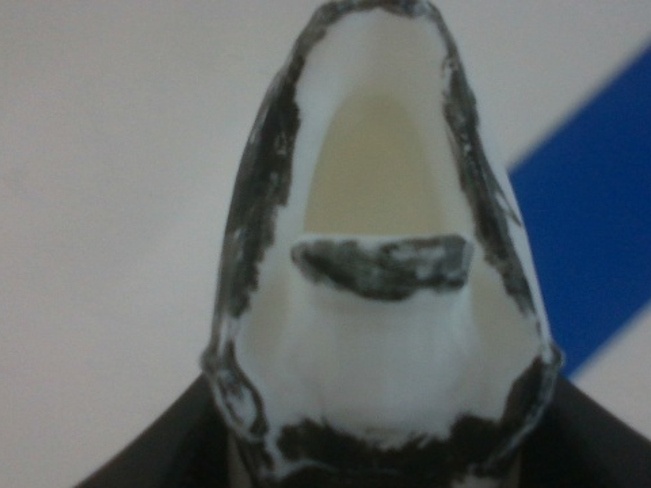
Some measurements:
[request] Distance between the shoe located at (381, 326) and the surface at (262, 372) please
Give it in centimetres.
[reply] 2.0 centimetres.
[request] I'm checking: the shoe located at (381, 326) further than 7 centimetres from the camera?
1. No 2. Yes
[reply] 2
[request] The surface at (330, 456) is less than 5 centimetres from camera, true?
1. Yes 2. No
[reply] 2
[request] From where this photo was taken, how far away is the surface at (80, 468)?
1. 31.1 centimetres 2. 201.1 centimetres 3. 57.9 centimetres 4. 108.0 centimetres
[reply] 1
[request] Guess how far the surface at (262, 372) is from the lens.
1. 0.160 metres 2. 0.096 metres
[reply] 2
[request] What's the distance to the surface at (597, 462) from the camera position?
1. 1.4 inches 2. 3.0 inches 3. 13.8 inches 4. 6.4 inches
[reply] 2
